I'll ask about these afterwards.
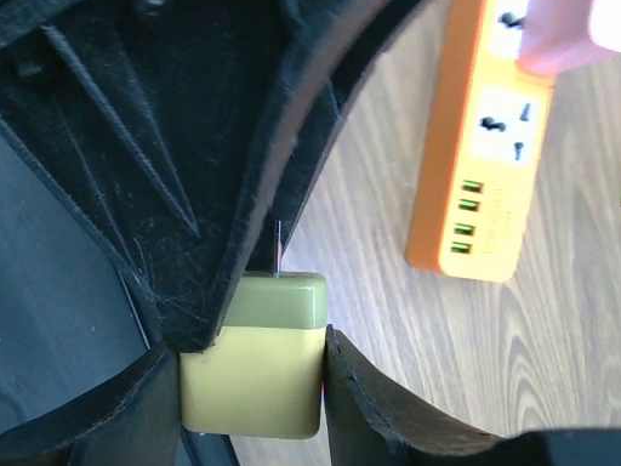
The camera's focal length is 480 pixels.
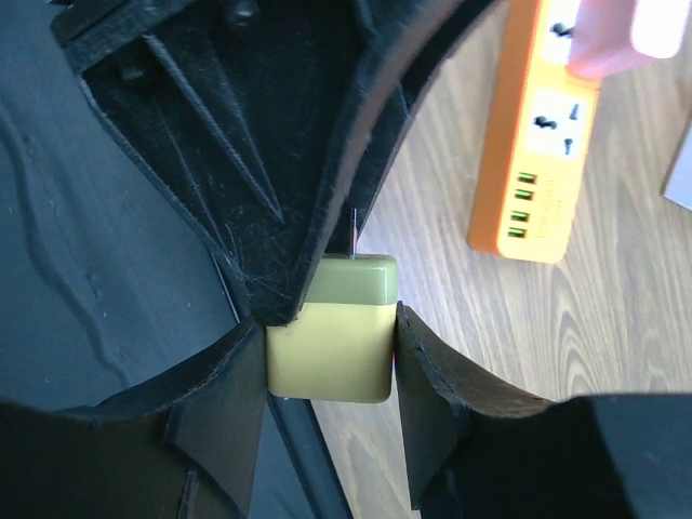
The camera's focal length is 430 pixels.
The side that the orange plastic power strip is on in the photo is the right.
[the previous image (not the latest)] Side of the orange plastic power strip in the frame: right.
